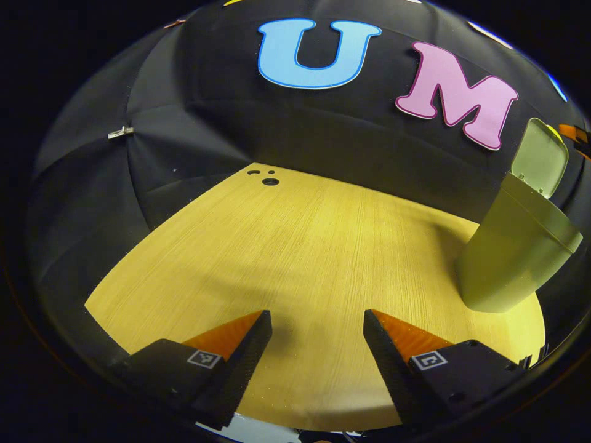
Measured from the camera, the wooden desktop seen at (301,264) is 352 mm away.
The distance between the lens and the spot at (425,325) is 238 mm.
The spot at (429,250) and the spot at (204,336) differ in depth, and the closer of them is the spot at (204,336).
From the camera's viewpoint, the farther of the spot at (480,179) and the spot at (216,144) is the spot at (216,144).
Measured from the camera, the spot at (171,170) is 632 mm away.
